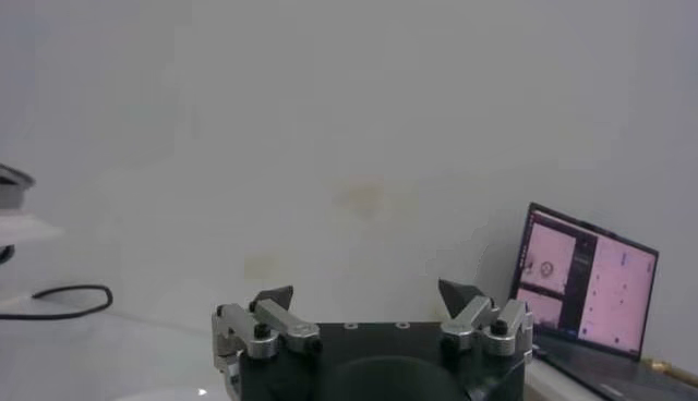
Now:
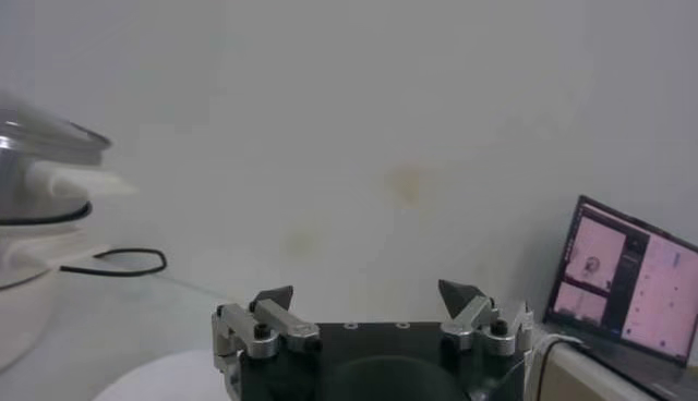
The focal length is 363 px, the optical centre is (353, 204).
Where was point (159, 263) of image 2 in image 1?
[105, 299]
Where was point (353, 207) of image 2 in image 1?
[311, 227]
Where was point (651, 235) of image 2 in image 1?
[599, 237]
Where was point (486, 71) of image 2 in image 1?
[435, 86]
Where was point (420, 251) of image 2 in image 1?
[381, 266]
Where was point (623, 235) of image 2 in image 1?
[573, 239]
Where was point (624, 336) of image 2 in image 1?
[580, 336]
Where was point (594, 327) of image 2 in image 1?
[552, 330]
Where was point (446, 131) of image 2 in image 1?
[399, 146]
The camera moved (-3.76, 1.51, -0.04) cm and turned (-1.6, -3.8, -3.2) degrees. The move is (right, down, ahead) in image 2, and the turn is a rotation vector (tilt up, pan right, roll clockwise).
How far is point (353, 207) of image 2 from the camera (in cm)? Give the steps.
Match in image 1: (311, 227)
Lens distortion: small
Corrected for the turn = (311, 227) rotated by (1.6, 3.8, 3.2) degrees = (334, 215)
Parallax in x = 334 - 353 = -19 px
Pixels from centre = 334 - 353 = -19 px
Depth = (focal length * move right - pixels from centre * move ahead) / parallax = (363 * (-3.76) - (-19) * (-0.04)) / (-19) = (-1364.88 - 0.76) / (-19) = -1365.64 / (-19) = 71.9 cm
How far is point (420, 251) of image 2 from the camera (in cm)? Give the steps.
Match in image 1: (381, 266)
Lens distortion: small
Corrected for the turn = (381, 266) rotated by (1.6, 3.8, 3.2) degrees = (402, 258)
Parallax in x = 402 - 420 = -18 px
Pixels from centre = 402 - 353 = 49 px
Depth = (focal length * move right - pixels from centre * move ahead) / parallax = (363 * (-3.76) - 49 * (-0.04)) / (-18) = (-1364.88 - (-1.96)) / (-18) = -1362.92 / (-18) = 75.7 cm
